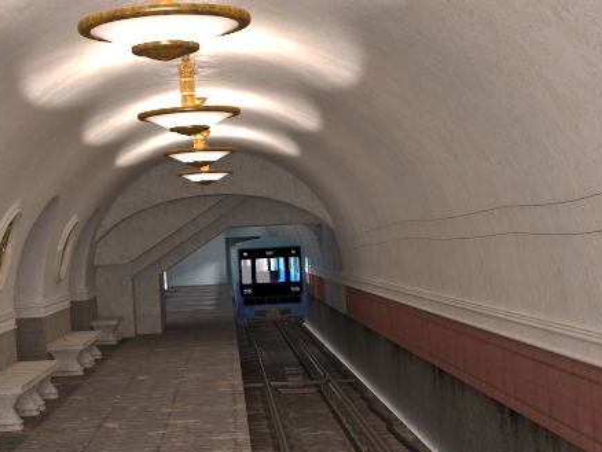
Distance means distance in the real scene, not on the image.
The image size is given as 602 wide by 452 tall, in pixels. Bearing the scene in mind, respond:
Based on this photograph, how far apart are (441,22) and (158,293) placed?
820 inches

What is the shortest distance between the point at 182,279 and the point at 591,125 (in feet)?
187

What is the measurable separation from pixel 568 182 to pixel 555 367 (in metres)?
2.08

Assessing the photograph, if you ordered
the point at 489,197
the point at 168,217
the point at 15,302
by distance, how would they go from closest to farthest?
the point at 489,197 < the point at 15,302 < the point at 168,217

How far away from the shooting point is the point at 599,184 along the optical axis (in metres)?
7.97

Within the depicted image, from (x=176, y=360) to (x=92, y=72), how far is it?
9872 mm

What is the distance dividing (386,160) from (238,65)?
2.43 metres

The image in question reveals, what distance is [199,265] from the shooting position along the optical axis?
2517 inches

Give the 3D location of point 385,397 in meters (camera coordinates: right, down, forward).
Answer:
(1.48, 3.05, 22.02)

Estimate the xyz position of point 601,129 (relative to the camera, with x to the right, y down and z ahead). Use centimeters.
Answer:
(176, -57, 742)

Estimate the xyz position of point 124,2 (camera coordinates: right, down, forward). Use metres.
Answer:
(-1.42, -1.80, 9.68)

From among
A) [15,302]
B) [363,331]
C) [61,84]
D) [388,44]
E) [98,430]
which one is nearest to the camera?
[388,44]

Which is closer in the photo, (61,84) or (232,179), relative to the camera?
(61,84)

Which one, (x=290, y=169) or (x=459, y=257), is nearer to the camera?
(x=459, y=257)

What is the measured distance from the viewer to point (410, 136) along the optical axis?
1268 cm

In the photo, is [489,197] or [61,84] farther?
[61,84]

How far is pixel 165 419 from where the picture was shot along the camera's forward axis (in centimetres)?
1401

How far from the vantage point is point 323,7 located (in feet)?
31.6

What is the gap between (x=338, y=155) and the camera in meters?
18.2

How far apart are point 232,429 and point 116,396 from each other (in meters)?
3.81

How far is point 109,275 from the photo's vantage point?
2765 centimetres

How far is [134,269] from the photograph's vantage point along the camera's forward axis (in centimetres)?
2767

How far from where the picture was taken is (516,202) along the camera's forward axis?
10.3 meters
